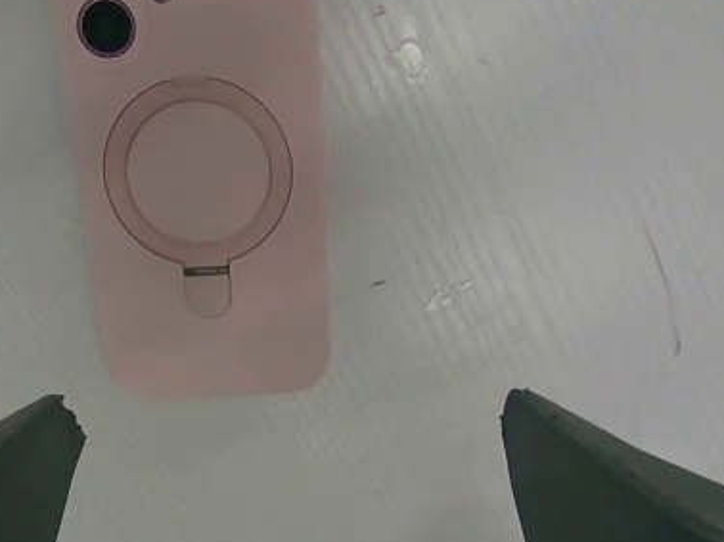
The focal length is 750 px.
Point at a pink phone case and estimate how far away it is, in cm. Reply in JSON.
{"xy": [198, 127], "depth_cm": 23.2}
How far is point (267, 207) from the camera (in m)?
0.241
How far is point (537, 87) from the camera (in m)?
0.232
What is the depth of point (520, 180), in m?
0.241
